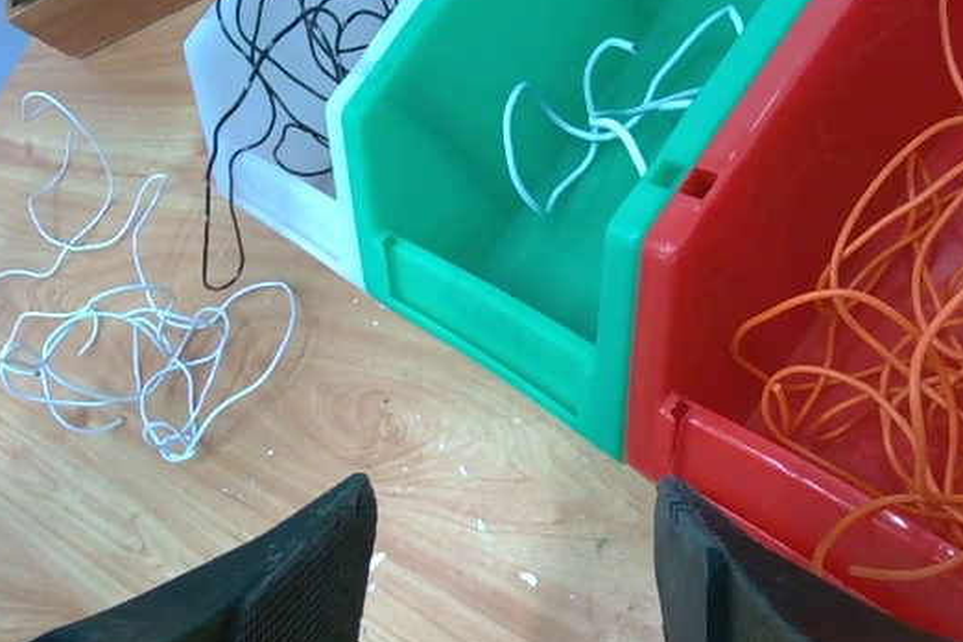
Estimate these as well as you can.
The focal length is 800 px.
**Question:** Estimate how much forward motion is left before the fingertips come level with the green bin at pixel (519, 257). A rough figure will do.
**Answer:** 14 centimetres

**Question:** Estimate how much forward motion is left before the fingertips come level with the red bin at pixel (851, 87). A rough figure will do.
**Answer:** 9 centimetres

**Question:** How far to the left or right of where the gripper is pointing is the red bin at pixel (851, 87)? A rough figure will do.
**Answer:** right: 7 centimetres

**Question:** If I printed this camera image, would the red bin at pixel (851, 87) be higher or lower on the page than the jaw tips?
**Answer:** higher

